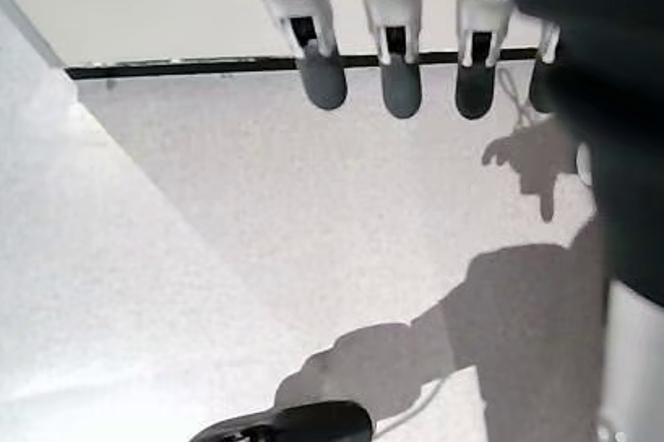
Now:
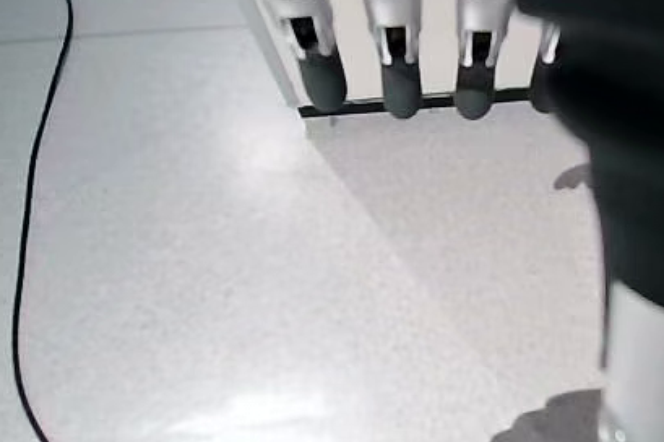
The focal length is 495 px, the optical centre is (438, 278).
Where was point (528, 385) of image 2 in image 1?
[318, 333]
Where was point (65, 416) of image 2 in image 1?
out of view
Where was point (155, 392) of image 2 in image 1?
out of view
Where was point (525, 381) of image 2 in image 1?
[314, 331]
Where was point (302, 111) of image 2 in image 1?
[71, 72]
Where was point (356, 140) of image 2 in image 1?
[135, 105]
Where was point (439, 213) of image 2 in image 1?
[228, 179]
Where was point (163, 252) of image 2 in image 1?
out of view
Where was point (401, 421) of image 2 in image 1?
[190, 380]
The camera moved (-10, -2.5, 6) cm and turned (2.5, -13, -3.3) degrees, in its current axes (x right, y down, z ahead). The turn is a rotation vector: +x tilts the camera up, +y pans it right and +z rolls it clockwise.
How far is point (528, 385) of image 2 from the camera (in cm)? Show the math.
Match in image 1: (318, 333)
Lens distortion: small
Without the rotation = (318, 333) rotated by (-2.5, 13, 3.3) degrees = (429, 349)
Shift in x = 429 - 528 = -99 px
Pixels from centre = 429 - 438 = -9 px
Depth = (focal length * move right - pixels from centre * move ahead) / shift = (495 * (-10) - (-9) * 6) / (-99) = (-4950 - (-54)) / (-99) = -4896 / (-99) = 49.5 cm
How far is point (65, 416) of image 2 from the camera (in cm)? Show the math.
Match in image 1: out of view, so can't triangulate
Depth by eye ~ 49.3 cm
